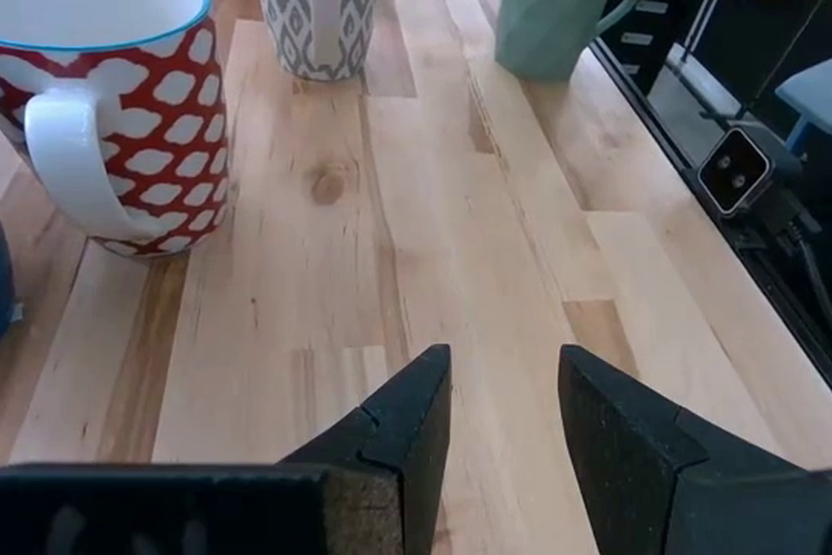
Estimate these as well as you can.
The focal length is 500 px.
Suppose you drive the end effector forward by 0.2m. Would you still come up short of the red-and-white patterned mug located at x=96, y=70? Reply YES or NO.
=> NO
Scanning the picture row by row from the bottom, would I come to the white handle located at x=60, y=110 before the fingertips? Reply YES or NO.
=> NO
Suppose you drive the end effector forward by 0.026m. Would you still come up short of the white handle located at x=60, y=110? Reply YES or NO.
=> YES
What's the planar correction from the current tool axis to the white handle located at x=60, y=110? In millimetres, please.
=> left by 132mm, up by 53mm
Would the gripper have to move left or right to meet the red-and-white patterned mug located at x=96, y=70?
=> left
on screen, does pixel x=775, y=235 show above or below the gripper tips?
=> above
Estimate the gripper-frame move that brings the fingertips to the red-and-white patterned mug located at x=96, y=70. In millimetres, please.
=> left by 128mm, up by 65mm, forward by 73mm
